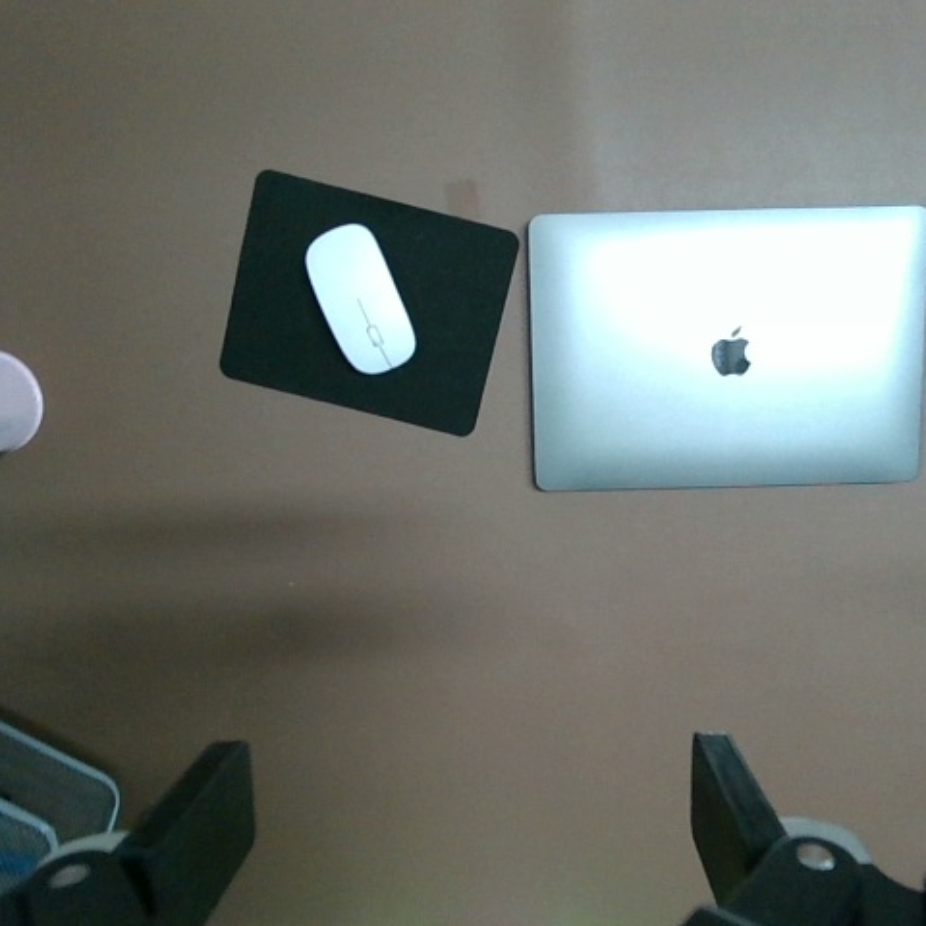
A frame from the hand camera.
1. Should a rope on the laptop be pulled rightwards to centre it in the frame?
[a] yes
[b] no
[b] no
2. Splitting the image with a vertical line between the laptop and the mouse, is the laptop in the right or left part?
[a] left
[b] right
[b] right
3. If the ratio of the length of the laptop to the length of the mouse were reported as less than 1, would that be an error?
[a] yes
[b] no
[a] yes
